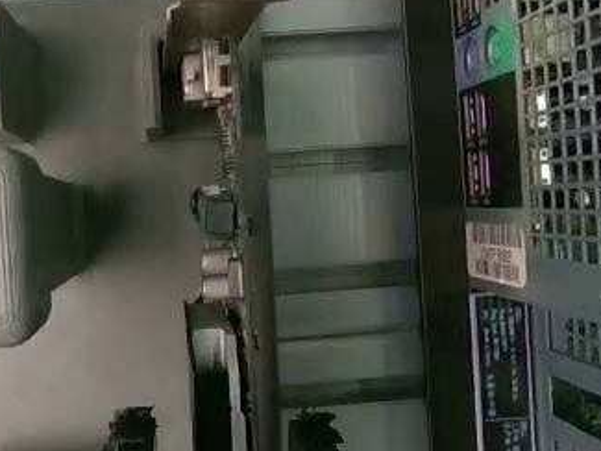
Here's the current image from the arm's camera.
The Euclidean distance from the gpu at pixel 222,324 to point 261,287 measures 7.3 centimeters.
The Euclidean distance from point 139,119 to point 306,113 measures 5.6 centimeters.
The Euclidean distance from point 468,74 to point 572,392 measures 9.8 centimeters.
